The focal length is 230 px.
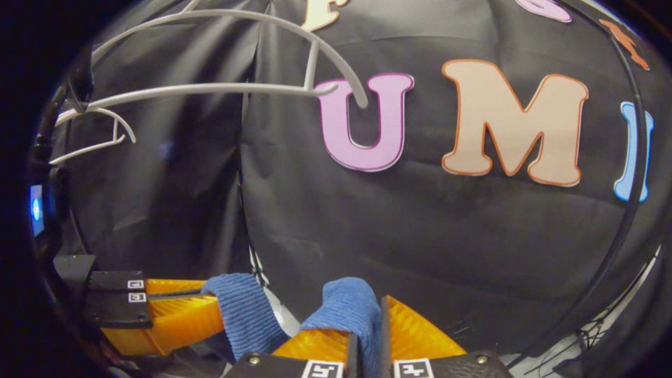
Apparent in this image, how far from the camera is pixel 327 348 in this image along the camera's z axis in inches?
3.01

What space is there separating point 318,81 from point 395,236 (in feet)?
1.781

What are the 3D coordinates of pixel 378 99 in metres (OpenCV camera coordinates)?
(0.095, -0.246, 0.498)

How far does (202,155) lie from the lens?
0.686 meters

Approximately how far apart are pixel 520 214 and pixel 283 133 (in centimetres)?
71.4

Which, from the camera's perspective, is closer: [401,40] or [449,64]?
[449,64]

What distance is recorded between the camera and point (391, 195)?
53.9 centimetres

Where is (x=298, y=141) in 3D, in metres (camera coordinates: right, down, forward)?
(-0.117, -0.165, 0.680)

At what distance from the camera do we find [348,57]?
1.711ft

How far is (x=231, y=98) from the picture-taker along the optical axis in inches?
28.67

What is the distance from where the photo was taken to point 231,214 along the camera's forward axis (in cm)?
82.4

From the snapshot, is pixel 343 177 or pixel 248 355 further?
pixel 343 177

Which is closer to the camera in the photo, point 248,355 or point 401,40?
point 248,355

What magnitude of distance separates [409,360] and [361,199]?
0.536 meters

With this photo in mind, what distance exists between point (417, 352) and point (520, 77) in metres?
0.546

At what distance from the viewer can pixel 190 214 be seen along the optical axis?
2.252ft

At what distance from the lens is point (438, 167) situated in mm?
459
